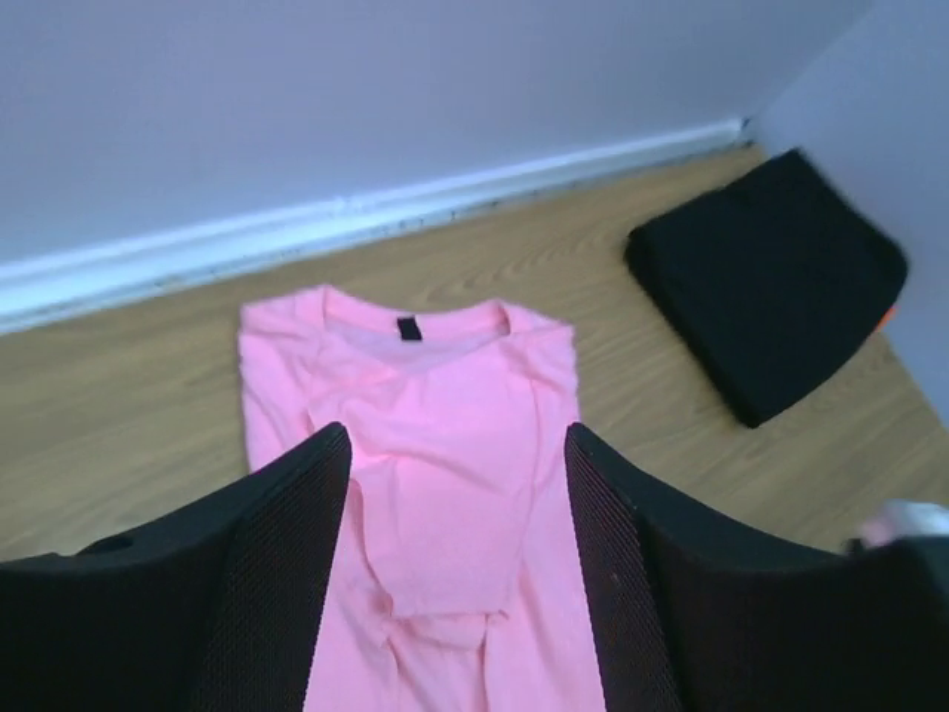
the small dark neck label at (409, 330) approach depth from the jaw tips: 23 cm
gripper lateral delta to the pink cloth at (455, 608): 1 cm left
the small dark neck label at (409, 330) lateral side vs the fingertips: left
end effector to the pink cloth at (455, 608) axial: 4 cm
